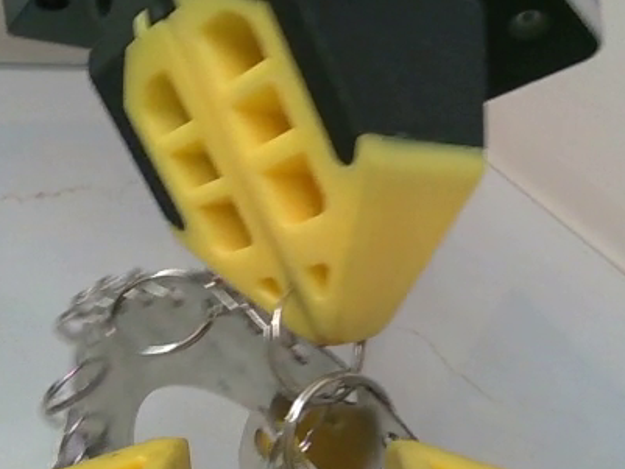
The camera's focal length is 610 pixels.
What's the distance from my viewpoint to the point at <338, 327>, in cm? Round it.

10 centimeters.

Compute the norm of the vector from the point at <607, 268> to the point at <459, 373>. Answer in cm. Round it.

28 centimeters.

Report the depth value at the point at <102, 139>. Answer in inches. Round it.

21 inches.

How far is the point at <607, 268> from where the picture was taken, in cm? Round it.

63 centimeters.

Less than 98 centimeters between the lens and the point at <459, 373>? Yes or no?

Yes.

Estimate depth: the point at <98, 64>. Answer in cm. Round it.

11 centimeters.

